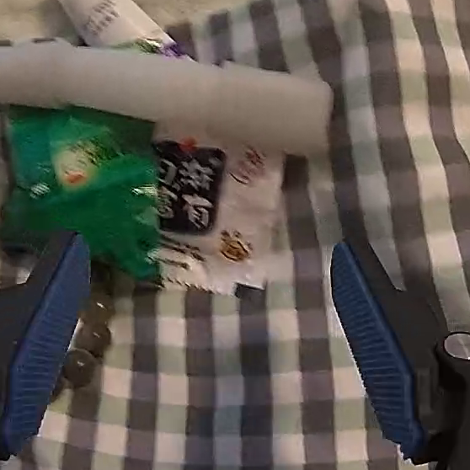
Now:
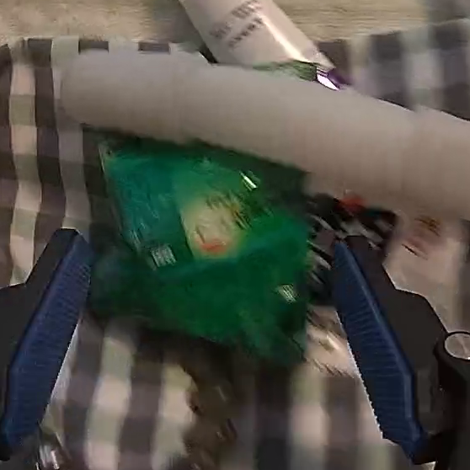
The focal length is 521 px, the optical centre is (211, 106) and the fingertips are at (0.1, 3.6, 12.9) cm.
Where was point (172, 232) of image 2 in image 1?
[46, 172]
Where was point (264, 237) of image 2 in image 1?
[117, 174]
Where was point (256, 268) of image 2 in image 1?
[112, 198]
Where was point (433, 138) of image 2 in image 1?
[235, 87]
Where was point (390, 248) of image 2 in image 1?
[222, 180]
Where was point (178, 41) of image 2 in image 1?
[62, 35]
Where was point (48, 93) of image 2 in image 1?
out of view
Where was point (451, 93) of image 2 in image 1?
[262, 51]
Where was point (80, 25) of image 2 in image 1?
out of view
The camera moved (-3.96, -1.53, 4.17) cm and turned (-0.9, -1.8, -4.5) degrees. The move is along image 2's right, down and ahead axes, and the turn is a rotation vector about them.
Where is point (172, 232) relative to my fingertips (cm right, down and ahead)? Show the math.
Match in image 1: (46, 172)
Lens distortion: small
With the camera's turn undone = (46, 172) rotated by (0.9, 1.8, 4.5) degrees = (60, 151)
Parallax in x = 60 − 172 = -112 px
Pixels from centre = 60 − 211 = -151 px
Depth = (focal length × move right − pixels from centre × move ahead) ÷ parallax = (521 × (-3.96) − (-151) × 4.17) ÷ (-112) = (-2063.16 − (-629.67)) ÷ (-112) = -1433.49 ÷ (-112) = 12.8 cm
Right of the camera = (x − centre x) × depth ÷ focal length = (172 − 211) × 12.8 ÷ 521 = -1.0 cm
Down from the camera = (y − centre y) × depth ÷ focal length = (232 − 106) × 12.8 ÷ 521 = 3.1 cm
Offset = (right, down, depth) − fingertips = (-1.0, 3.1, 12.8) − (0.1, 3.6, 12.9) = (-1.1, -0.5, -0.1) cm
Between the fingers? yes
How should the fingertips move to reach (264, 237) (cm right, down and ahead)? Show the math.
Match in image 1: (117, 174)
Lens distortion: small
With the camera's turn undone = (117, 174) rotated by (0.9, 1.8, 4.5) degrees = (129, 158)
Parallax in x = 129 − 264 = -135 px
Pixels from centre = 129 − 211 = -82 px
Depth = (focal length × move right − pixels from centre × move ahead) ÷ parallax = (521 × (-3.96) − (-82) × 4.17) ÷ (-135) = (-2063.16 − (-341.94)) ÷ (-135) = -1721.22 ÷ (-135) = 12.7 cm
Right of the camera = (x − centre x) × depth ÷ focal length = (264 − 211) × 12.7 ÷ 521 = 1.3 cm
Down from the camera = (y − centre y) × depth ÷ focal length = (237 − 106) × 12.7 ÷ 521 = 3.2 cm
Offset = (right, down, depth) − fingertips = (1.3, 3.2, 12.7) − (0.1, 3.6, 12.9) = (1.2, -0.4, -0.2) cm
Between the fingers? yes
